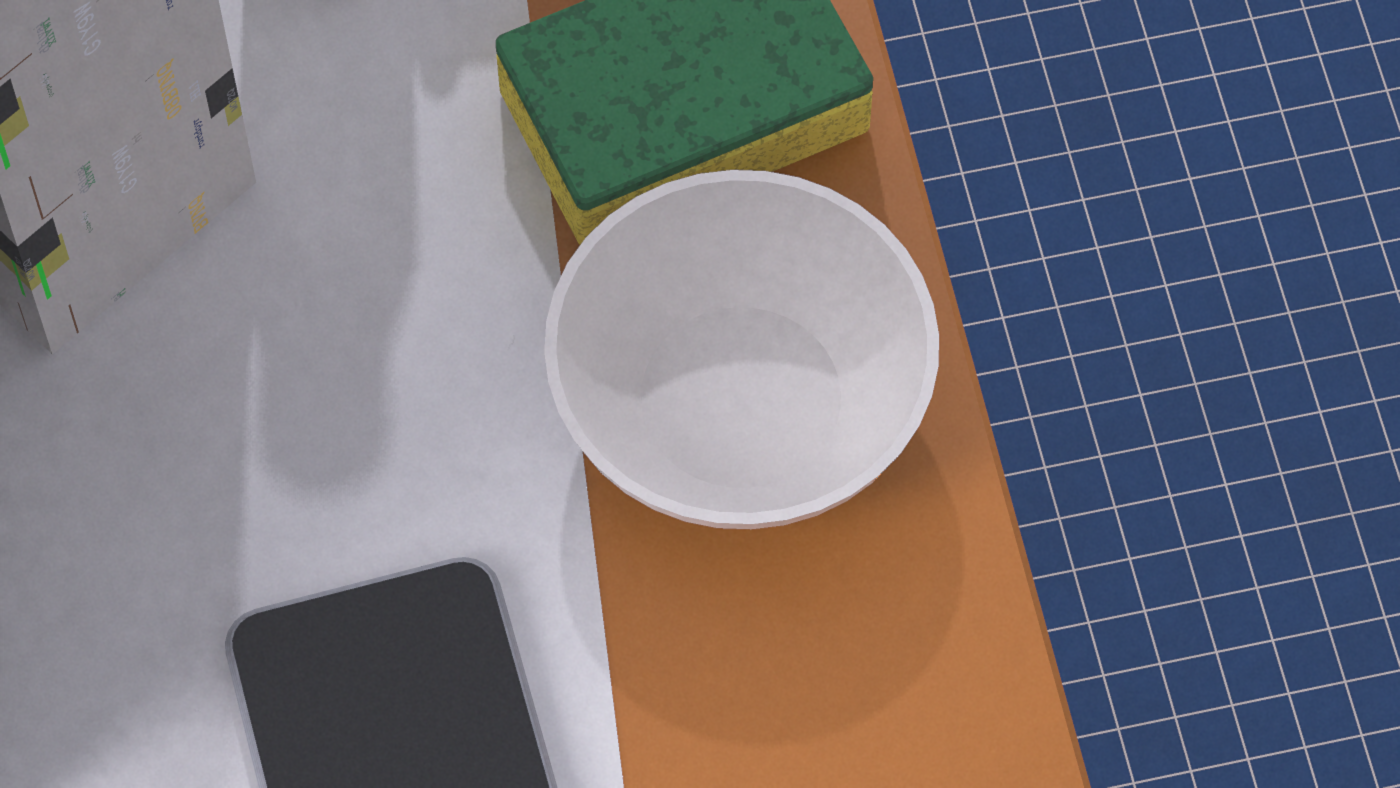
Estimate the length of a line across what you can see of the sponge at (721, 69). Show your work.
True size ≈ 8.9 cm
Opposite edges: (527, 143), (842, 23)
Apparent size = √((842 − 527)² + (143 − 23)²) = 337 px
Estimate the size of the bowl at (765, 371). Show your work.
True size ≈ 9.9 cm
Opposite edges: (609, 215), (874, 480)
Apparent size = √((874 − 609)² + (480 − 215)²) = 375 px
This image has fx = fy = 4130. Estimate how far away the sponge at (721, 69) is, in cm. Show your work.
Depth = focal length × true size ÷ apparent size = 4130 × 8.9 ÷ 337 = 109.1 cm
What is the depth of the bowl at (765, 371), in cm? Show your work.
Depth = focal length × true size ÷ apparent size = 4130 × 9.9 ÷ 375 = 109.0 cm
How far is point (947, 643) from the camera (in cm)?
103.9
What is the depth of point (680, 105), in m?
1.074
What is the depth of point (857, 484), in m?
1.019
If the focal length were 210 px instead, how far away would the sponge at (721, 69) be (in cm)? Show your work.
Depth = focal length × true size ÷ apparent size = 210 × 8.9 ÷ 337 = 5.5 cm
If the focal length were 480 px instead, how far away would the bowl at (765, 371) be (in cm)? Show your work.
Depth = focal length × true size ÷ apparent size = 480 × 9.9 ÷ 375 = 12.7 cm
